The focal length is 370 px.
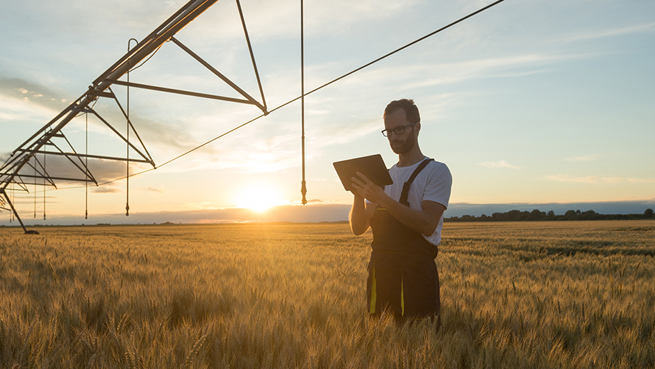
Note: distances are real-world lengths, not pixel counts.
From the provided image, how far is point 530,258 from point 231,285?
11716 millimetres

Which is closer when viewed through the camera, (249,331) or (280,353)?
(280,353)

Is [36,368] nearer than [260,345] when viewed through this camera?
Yes

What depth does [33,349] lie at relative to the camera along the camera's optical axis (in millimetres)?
2046

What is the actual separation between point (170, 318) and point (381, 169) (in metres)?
2.38

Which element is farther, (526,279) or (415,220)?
(526,279)

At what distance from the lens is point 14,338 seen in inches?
86.3

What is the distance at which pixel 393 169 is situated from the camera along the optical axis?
390 cm

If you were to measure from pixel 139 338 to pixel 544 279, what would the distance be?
7078 mm

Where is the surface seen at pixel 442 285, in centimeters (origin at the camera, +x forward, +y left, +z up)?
(585, -178, -160)

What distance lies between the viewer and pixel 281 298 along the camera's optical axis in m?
3.91

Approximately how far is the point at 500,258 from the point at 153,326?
37.3 ft

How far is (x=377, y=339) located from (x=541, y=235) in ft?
101

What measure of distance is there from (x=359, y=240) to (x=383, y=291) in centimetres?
2072

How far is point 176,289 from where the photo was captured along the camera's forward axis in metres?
4.14

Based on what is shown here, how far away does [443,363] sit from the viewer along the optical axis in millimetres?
2157

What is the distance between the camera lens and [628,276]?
7.63m

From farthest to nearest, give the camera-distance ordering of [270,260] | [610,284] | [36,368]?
[270,260] > [610,284] > [36,368]

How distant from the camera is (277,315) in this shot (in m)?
2.90

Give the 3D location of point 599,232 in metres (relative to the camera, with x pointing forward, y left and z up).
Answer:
(32.67, -22.73, -4.19)

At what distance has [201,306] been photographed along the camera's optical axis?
3.62 metres

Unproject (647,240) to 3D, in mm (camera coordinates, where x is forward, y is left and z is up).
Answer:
(21710, -17684, -3229)

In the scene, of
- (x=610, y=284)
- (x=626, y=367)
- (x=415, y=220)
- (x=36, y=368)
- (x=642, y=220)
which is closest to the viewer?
(x=36, y=368)
